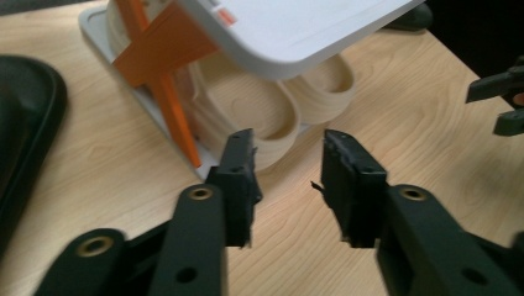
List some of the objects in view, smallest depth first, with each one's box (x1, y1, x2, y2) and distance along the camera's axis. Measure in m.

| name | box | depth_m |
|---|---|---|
| white and orange rack | [79, 0, 423, 176] | 0.121 |
| beige plastic container | [106, 0, 355, 170] | 0.247 |

